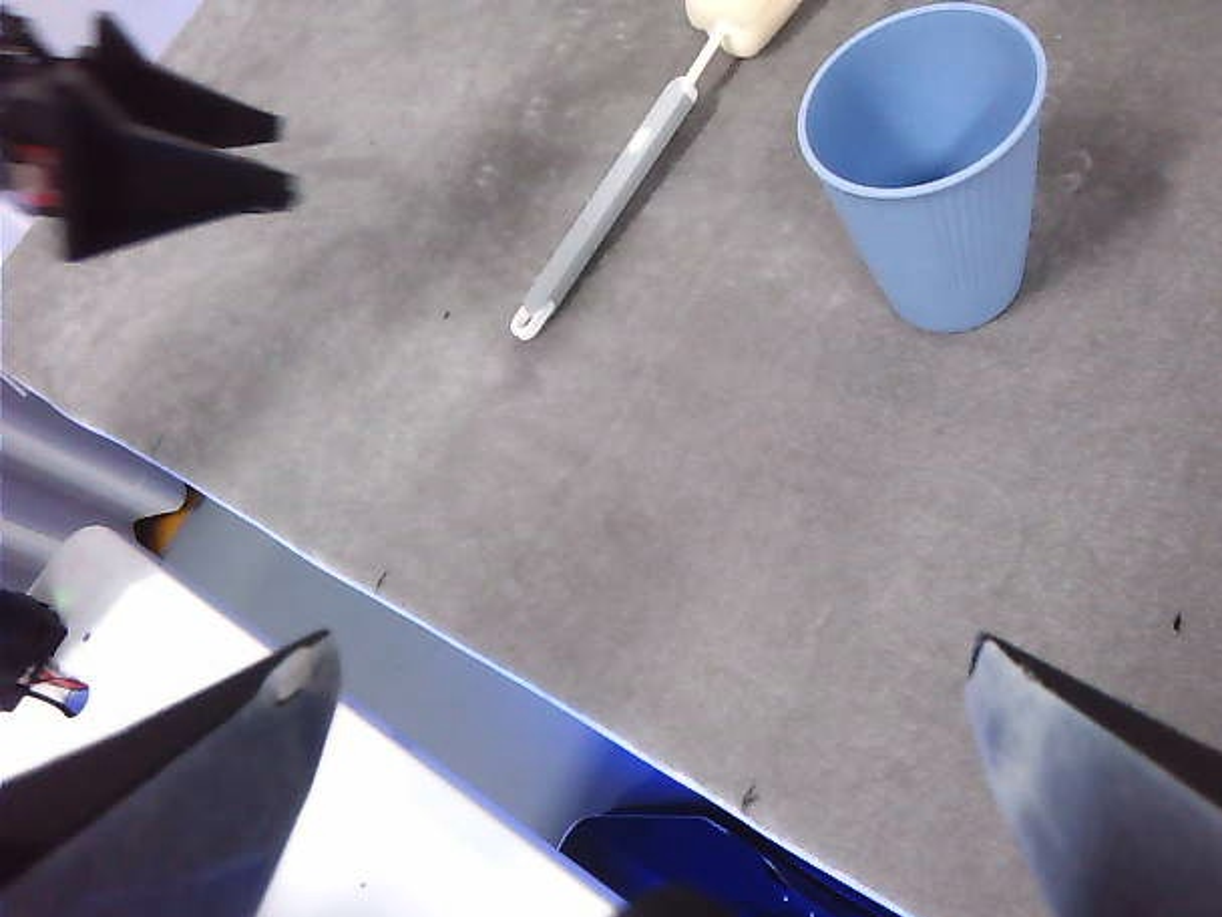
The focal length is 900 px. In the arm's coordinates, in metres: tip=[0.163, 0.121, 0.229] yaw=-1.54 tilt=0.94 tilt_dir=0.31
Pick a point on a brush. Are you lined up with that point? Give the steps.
Brush: pixel (614, 200)
Where the gripper would land if it went straight down: (881, 853)
Gap right in the picture ≈ -0.099 m
Gap up in the picture ≈ 0.321 m
Picture right, in the arm's axes = (cos(yaw), sin(yaw)) = (cos(-1.54), sin(-1.54)) = (0.031, -1.000)
Picture up, in the arm's axes = (-sin(yaw), cos(yaw)) = (1.000, 0.031)
Move = gap right × picture right + gap up × picture up = -0.099 × (0.031, -1.000) + 0.321 × (1.000, 0.031) = (0.318, 0.109) m
Target = tip + move = (0.163, 0.121) + (0.318, 0.109) = (0.481, 0.230) m
Distance to move = √(0.318² + 0.109²) = 0.336 m
Lined up (within 0.02 m)? 0.336 ≥ 0.02, so no
